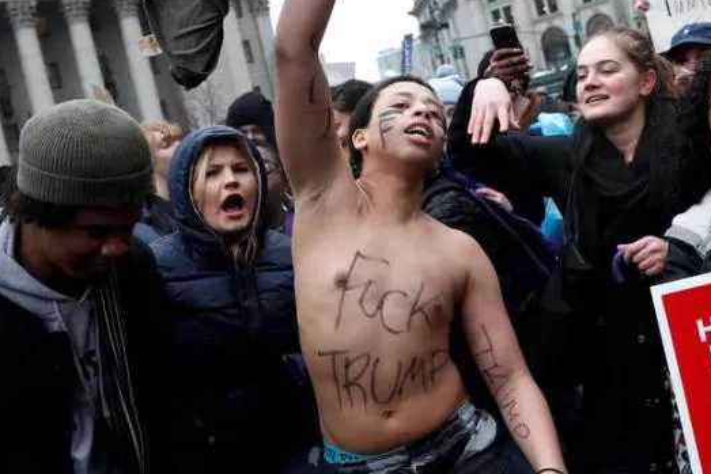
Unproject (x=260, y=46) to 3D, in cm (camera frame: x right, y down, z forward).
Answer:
(-673, -1363, 6507)

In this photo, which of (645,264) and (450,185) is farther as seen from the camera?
(450,185)

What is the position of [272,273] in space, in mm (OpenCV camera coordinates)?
(-313, 139, 3507)

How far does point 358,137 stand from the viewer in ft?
10.7

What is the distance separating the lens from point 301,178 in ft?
9.20

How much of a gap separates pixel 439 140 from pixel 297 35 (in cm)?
68

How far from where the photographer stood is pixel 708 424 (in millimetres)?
2961

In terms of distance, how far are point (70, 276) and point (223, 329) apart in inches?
25.0

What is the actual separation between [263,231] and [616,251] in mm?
1391

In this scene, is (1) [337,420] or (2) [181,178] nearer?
(1) [337,420]

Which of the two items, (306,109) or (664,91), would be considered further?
(664,91)

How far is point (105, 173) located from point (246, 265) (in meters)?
0.92

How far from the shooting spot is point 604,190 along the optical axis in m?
3.44

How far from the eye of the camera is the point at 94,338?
306 centimetres

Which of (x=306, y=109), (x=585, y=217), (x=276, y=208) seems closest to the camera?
(x=306, y=109)

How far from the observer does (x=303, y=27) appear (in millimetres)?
2601

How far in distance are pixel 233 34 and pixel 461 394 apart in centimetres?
6267

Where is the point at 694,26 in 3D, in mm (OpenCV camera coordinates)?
(1960, -1223, 5049)

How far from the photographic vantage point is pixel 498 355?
2.91 meters

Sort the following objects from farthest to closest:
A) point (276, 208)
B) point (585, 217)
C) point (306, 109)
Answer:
point (276, 208)
point (585, 217)
point (306, 109)

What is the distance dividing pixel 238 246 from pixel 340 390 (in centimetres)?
103

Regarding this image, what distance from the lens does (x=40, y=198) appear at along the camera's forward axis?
2740 mm

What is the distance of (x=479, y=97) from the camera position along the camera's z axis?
4170 mm
